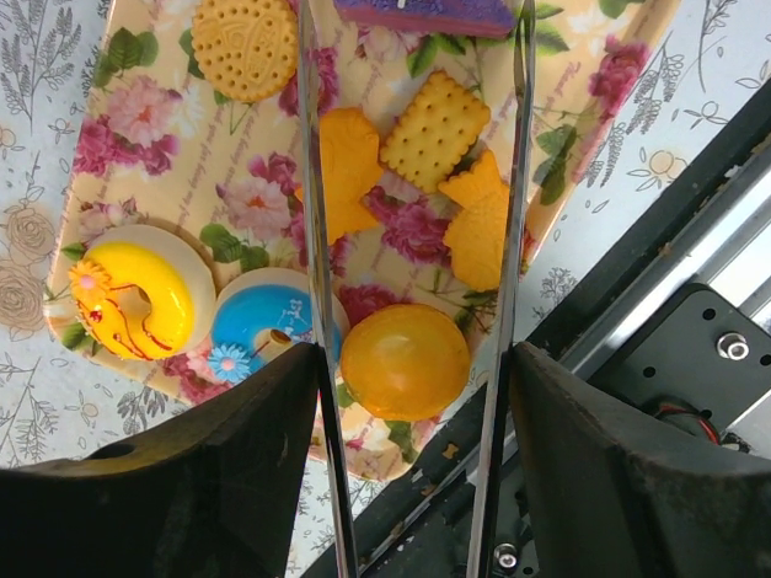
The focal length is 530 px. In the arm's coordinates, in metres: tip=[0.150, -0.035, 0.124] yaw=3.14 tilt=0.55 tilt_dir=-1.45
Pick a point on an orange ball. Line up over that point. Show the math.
Orange ball: pixel (405, 362)
Going straight down, the gripper lands at: (434, 248)
Gap right in the image ≈ -0.013 m
Gap up in the image ≈ -0.047 m
Image right, in the arm's axes = (cos(yaw), sin(yaw)) = (cos(3.14), sin(3.14)) = (-1.000, 0.002)
Image up, in the arm's axes = (-sin(yaw), cos(yaw)) = (-0.002, -1.000)
Move = gap right × image right + gap up × image up = -0.013 × (-1.000, 0.002) + (-0.047) × (-0.002, -1.000) = (0.013, 0.047) m
New position = tip + move = (0.150, -0.035) + (0.013, 0.047) = (0.163, 0.012) m
Distance to move = √(0.013² + 0.047²) = 0.049 m
Already lined up (within 0.02 m)? 0.049 ≥ 0.02, so no
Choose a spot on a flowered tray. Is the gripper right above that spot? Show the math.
Flowered tray: pixel (183, 154)
Going straight down, the gripper lands at: (434, 248)
Gap right in the image ≈ -0.121 m
Gap up in the image ≈ 0.046 m
Image right, in the arm's axes = (cos(yaw), sin(yaw)) = (cos(3.14), sin(3.14)) = (-1.000, 0.002)
Image up, in the arm's axes = (-sin(yaw), cos(yaw)) = (-0.002, -1.000)
Move = gap right × image right + gap up × image up = -0.121 × (-1.000, 0.002) + 0.046 × (-0.002, -1.000) = (0.121, -0.046) m
New position = tip + move = (0.150, -0.035) + (0.121, -0.046) = (0.271, -0.081) m
Distance to move = √(0.121² + (-0.046)²) = 0.129 m
Lined up (within 0.02 m)? 0.129 ≥ 0.02, so no
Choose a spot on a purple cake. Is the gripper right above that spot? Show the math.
Purple cake: pixel (455, 11)
Going straight down, the gripper lands at: (434, 248)
Gap right in the image ≈ 0.009 m
Gap up in the image ≈ 0.101 m
Image right, in the arm's axes = (cos(yaw), sin(yaw)) = (cos(3.14), sin(3.14)) = (-1.000, 0.002)
Image up, in the arm's axes = (-sin(yaw), cos(yaw)) = (-0.002, -1.000)
Move = gap right × image right + gap up × image up = 0.009 × (-1.000, 0.002) + 0.101 × (-0.002, -1.000) = (-0.009, -0.101) m
New position = tip + move = (0.150, -0.035) + (-0.009, -0.101) = (0.141, -0.136) m
Distance to move = √((-0.009)² + (-0.101)²) = 0.101 m
Lined up (within 0.02 m)? 0.101 ≥ 0.02, so no
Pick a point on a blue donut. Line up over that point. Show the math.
Blue donut: pixel (263, 306)
Going straight down, the gripper lands at: (434, 248)
Gap right in the image ≈ -0.077 m
Gap up in the image ≈ -0.021 m
Image right, in the arm's axes = (cos(yaw), sin(yaw)) = (cos(3.14), sin(3.14)) = (-1.000, 0.002)
Image up, in the arm's axes = (-sin(yaw), cos(yaw)) = (-0.002, -1.000)
Move = gap right × image right + gap up × image up = -0.077 × (-1.000, 0.002) + (-0.021) × (-0.002, -1.000) = (0.077, 0.021) m
New position = tip + move = (0.150, -0.035) + (0.077, 0.021) = (0.227, -0.014) m
Distance to move = √(0.077² + 0.021²) = 0.080 m
Already lined up (within 0.02 m)? 0.080 ≥ 0.02, so no
